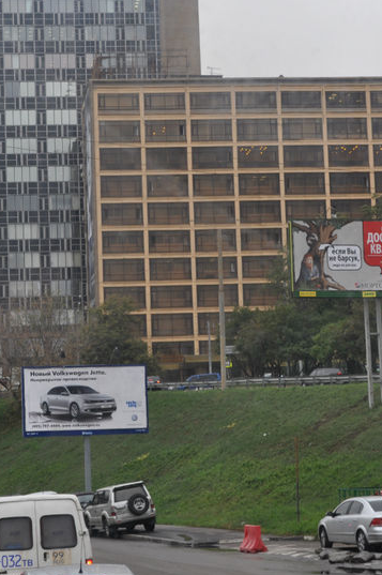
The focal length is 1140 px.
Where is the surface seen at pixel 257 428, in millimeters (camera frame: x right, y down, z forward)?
(3212, 6846, 55437)

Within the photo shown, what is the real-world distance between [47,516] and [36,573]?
7.54m

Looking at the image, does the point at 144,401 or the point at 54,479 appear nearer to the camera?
the point at 144,401

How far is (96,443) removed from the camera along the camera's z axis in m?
68.1

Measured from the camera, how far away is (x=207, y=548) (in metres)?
34.6

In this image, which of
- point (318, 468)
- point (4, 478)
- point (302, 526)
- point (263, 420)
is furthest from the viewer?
point (4, 478)

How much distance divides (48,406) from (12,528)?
32943 mm

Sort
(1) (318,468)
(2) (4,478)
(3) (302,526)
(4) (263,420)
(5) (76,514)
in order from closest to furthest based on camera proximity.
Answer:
(5) (76,514)
(3) (302,526)
(1) (318,468)
(4) (263,420)
(2) (4,478)

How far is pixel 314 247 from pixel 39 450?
33441mm

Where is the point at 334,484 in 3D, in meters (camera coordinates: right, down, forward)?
(5.27, 7.24, 42.13)

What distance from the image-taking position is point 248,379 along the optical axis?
76791 mm

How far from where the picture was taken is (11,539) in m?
18.3

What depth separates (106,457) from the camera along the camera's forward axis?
64.7m

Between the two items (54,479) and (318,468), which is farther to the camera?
(54,479)

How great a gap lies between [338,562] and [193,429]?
35.0 meters

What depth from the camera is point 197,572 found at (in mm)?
25396

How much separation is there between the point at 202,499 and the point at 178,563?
66.5 ft

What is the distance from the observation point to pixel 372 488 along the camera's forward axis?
37.7m

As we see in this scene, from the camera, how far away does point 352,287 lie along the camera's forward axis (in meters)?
45.1

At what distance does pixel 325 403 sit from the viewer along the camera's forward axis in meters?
53.8

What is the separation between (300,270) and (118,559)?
59.1 ft

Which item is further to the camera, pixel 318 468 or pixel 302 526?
pixel 318 468

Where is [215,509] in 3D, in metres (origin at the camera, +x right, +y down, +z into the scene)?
(0.98, 8.83, 45.60)
